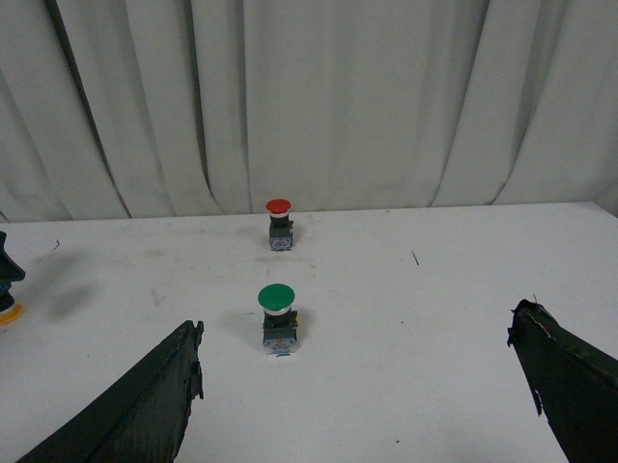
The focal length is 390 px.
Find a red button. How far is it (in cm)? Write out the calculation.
Position in the image: (277, 206)
Opposite edges: (266, 206), (291, 206)
Size in pixels = 291 - 266 = 25 px
Physical size ≈ 3.7 cm
Distance from the camera = focal length × physical size / size in pixels = 390 × 3.7 / 25 = 57.7 cm
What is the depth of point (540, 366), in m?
0.090
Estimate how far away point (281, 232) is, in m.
0.593
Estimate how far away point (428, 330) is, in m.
0.456
